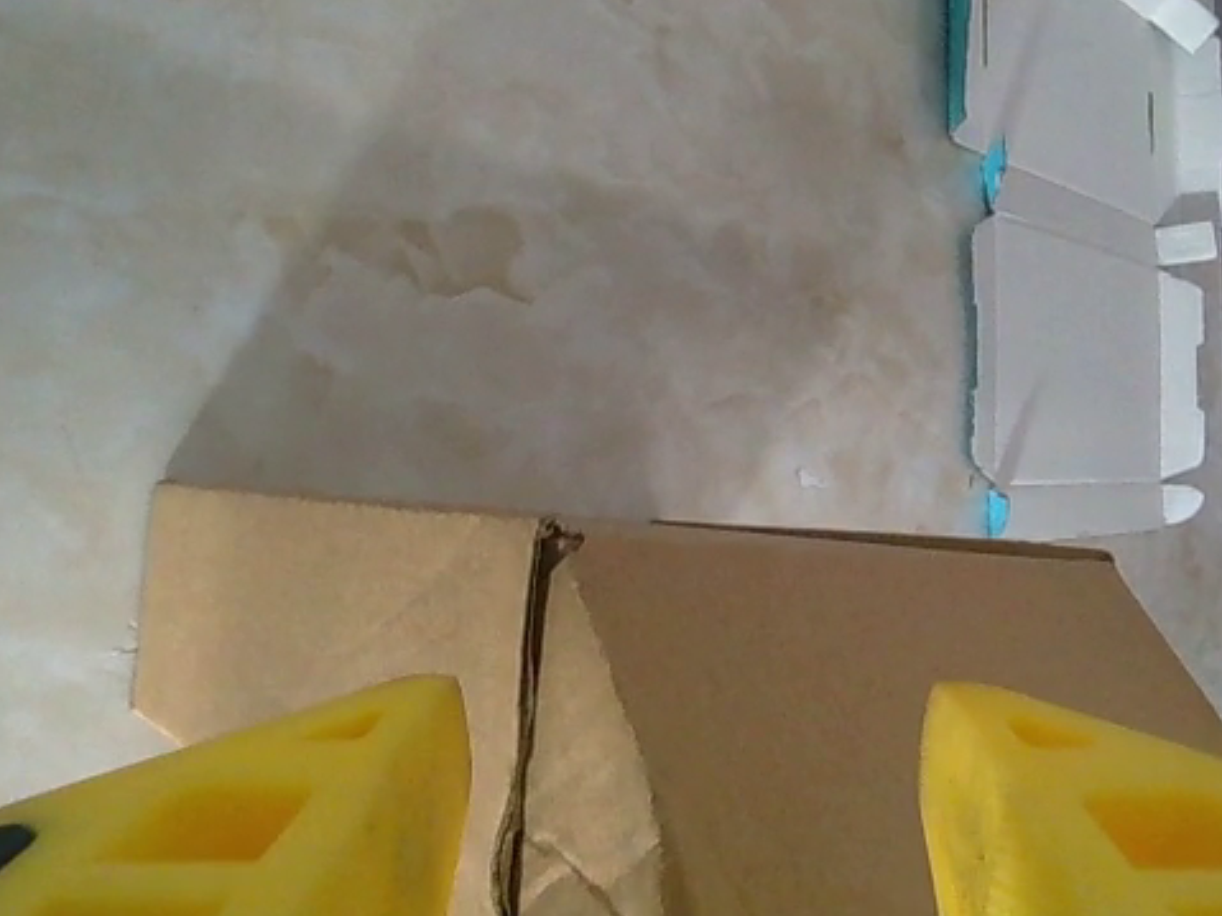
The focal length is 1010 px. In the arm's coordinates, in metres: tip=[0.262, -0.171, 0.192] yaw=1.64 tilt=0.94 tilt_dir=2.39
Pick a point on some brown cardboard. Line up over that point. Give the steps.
Brown cardboard: pixel (695, 710)
Spot straight below the gripper: (186, 602)
Offset right in the image ≈ 0.021 m
Offset up in the image ≈ -0.004 m
Image right, in the arm's axes = (cos(yaw), sin(yaw)) = (cos(1.64), sin(1.64)) = (-0.069, 0.998)
Image up, in the arm's axes = (-sin(yaw), cos(yaw)) = (-0.998, -0.069)
Move = offset right · image right + offset up · image up = 0.021 · (-0.069, 0.998) + (-0.004) · (-0.998, -0.069) = (0.003, 0.021) m
New position = tip + move = (0.262, -0.171) + (0.003, 0.021) = (0.265, -0.150) m
Distance to move = √(0.003² + 0.021²) = 0.021 m
Already lined up (within 0.02 m)? 0.021 ≥ 0.02, so no
